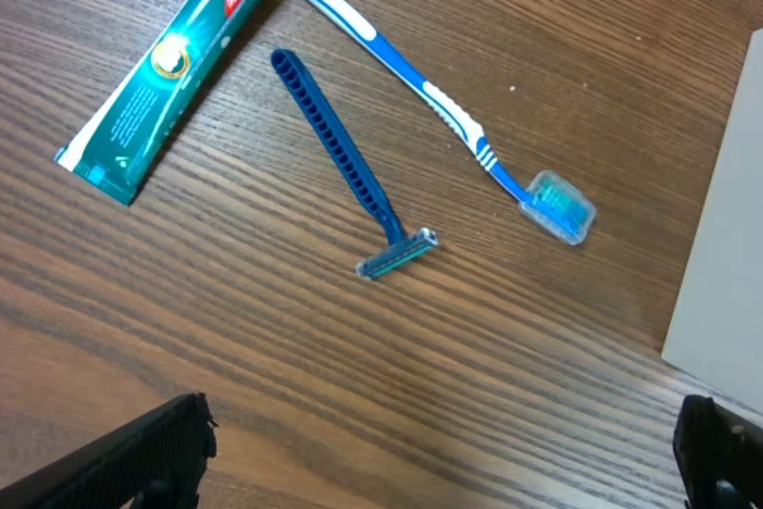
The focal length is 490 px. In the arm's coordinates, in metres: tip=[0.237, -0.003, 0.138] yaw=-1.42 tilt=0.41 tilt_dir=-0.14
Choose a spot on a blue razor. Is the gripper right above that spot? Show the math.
Blue razor: at (406, 247)
Going straight down, the gripper lands at: (408, 294)
Error right in the picture ≈ -0.001 m
Error up in the picture ≈ 0.024 m
Picture right, in the arm's axes = (cos(yaw), sin(yaw)) = (cos(-1.42), sin(-1.42)) = (0.150, -0.989)
Picture up, in the arm's axes = (-sin(yaw), cos(yaw)) = (0.989, 0.150)
Move = error right * picture right + error up * picture up = -0.001 * (0.150, -0.989) + 0.024 * (0.989, 0.150) = (0.024, 0.005) m
New position = tip + move = (0.237, -0.003) + (0.024, 0.005) = (0.261, 0.002) m
Distance to move = sqrt(0.024^2 + 0.005^2) = 0.025 m
Lined up (within 0.02 m)? 0.025 >= 0.02, so no
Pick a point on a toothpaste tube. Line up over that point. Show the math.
Toothpaste tube: at (111, 151)
Going straight down, the gripper lands at: (408, 294)
Error right in the picture ≈ -0.132 m
Error up in the picture ≈ 0.067 m
Picture right, in the arm's axes = (cos(yaw), sin(yaw)) = (cos(-1.42), sin(-1.42)) = (0.150, -0.989)
Picture up, in the arm's axes = (-sin(yaw), cos(yaw)) = (0.989, 0.150)
Move = error right * picture right + error up * picture up = -0.132 * (0.150, -0.989) + 0.067 * (0.989, 0.150) = (0.046, 0.141) m
New position = tip + move = (0.237, -0.003) + (0.046, 0.141) = (0.283, 0.138) m
Distance to move = sqrt(0.046^2 + 0.141^2) = 0.148 m
Already lined up (within 0.02 m)? 0.148 >= 0.02, so no
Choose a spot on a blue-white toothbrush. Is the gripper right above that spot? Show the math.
Blue-white toothbrush: at (553, 202)
Going straight down, the gripper lands at: (408, 294)
Error right in the picture ≈ 0.071 m
Error up in the picture ≈ 0.046 m
Picture right, in the arm's axes = (cos(yaw), sin(yaw)) = (cos(-1.42), sin(-1.42)) = (0.150, -0.989)
Picture up, in the arm's axes = (-sin(yaw), cos(yaw)) = (0.989, 0.150)
Move = error right * picture right + error up * picture up = 0.071 * (0.150, -0.989) + 0.046 * (0.989, 0.150) = (0.056, -0.063) m
New position = tip + move = (0.237, -0.003) + (0.056, -0.063) = (0.293, -0.066) m
Distance to move = sqrt(0.056^2 + (-0.063)^2) = 0.084 m
Lined up (within 0.02 m)? 0.084 >= 0.02, so no
